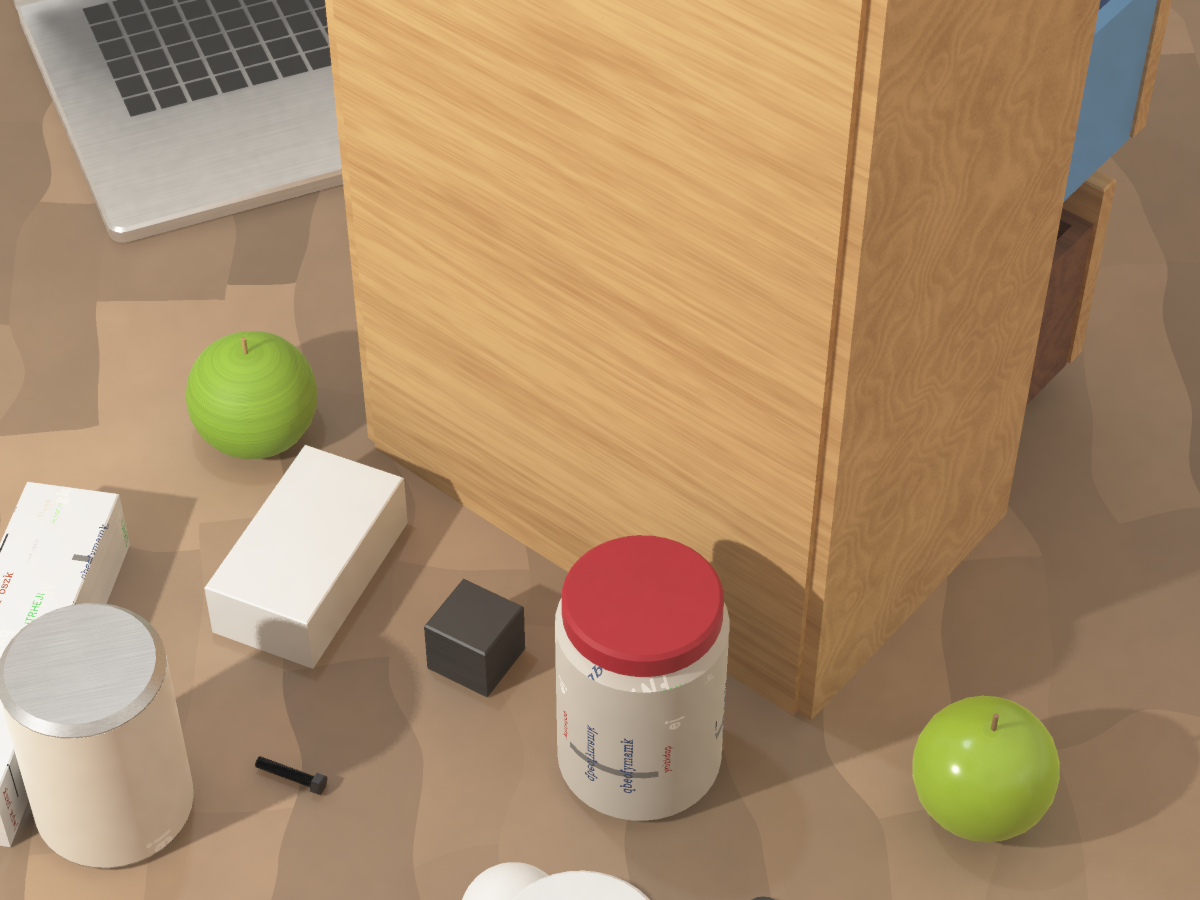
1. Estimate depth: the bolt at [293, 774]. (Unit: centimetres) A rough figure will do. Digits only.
119
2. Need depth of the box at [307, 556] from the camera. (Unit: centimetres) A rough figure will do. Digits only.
124
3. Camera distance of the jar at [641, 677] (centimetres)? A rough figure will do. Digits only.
110
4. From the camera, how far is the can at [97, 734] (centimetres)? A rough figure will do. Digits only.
108
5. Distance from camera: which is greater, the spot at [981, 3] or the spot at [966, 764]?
spot at [966, 764]
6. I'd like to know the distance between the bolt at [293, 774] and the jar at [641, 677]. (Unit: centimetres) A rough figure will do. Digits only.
19
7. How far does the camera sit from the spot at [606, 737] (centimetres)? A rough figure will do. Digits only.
113
